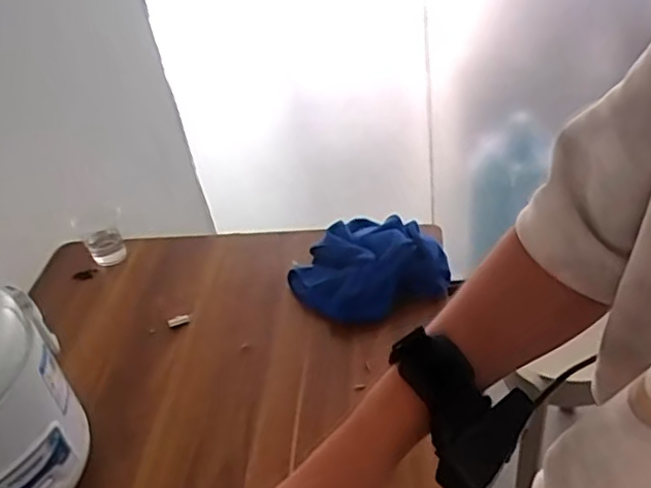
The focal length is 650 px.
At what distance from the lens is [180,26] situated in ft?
3.556

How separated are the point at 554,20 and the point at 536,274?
1304 mm

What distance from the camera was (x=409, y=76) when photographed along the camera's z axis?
64.10 inches

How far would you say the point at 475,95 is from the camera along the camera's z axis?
162.1 cm

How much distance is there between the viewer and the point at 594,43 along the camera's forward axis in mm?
1626

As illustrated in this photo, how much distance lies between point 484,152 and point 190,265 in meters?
1.073

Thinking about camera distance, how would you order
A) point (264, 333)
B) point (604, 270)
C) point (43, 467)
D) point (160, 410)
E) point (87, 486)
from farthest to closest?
point (264, 333) > point (160, 410) > point (87, 486) > point (43, 467) > point (604, 270)

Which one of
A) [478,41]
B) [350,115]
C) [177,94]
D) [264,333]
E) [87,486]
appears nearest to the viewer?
[87,486]

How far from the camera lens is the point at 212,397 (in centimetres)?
77.3

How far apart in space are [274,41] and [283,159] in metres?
0.429

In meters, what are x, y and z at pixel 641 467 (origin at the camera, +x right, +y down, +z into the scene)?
(0.142, 0.101, 0.280)

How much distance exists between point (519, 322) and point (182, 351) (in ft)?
1.804

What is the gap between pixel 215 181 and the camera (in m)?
1.624

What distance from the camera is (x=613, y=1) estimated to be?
5.125 feet

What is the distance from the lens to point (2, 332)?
62.5 centimetres

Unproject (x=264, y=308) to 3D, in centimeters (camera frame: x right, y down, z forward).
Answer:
(-8.3, 9.0, 89.4)

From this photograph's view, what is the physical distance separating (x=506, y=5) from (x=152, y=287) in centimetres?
98.1

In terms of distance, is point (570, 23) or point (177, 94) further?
point (570, 23)

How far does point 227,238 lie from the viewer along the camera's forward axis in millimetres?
1046

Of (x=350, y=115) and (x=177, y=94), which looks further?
(x=350, y=115)

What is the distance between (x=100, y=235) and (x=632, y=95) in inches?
35.32

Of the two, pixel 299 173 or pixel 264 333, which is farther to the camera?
pixel 299 173

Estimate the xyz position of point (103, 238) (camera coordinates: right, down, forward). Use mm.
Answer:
(-351, -7, 1058)
